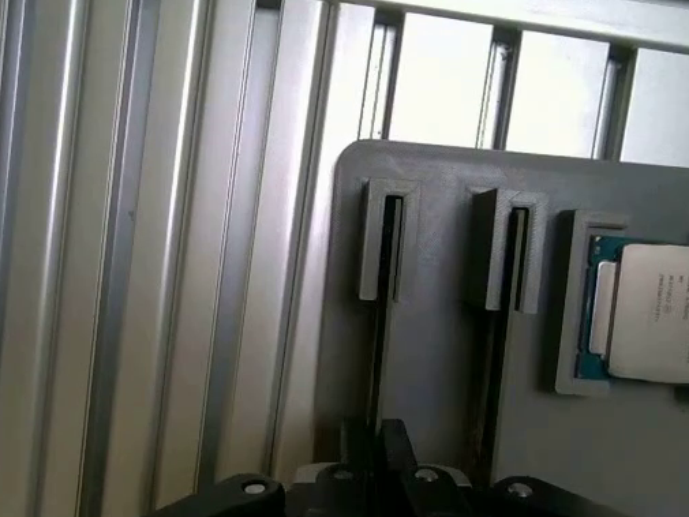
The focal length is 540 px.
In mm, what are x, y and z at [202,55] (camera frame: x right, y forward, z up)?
(-47, 180, 68)

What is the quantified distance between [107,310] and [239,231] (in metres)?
0.05

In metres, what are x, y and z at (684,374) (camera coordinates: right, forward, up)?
(0.105, 0.165, -0.036)

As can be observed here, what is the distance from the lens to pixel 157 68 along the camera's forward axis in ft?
0.58

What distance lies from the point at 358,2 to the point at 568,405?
0.15m

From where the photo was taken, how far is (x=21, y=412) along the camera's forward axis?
17.6cm

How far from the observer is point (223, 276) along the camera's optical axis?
0.593 ft

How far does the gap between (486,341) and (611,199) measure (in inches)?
2.43

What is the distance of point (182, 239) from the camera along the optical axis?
0.18 meters

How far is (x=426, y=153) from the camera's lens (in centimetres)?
17.6

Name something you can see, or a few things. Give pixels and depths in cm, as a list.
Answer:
- thin dark strip (378,317): 16.4 cm
- processor chip (670,308): 16.4 cm
- grey parts holder (440,356): 17.6 cm
- ribbed aluminium table (98,221): 17.8 cm

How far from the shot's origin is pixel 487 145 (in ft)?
0.61

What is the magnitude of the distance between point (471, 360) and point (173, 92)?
5.21 inches

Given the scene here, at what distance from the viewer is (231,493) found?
96 mm

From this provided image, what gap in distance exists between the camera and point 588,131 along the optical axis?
7.25 inches
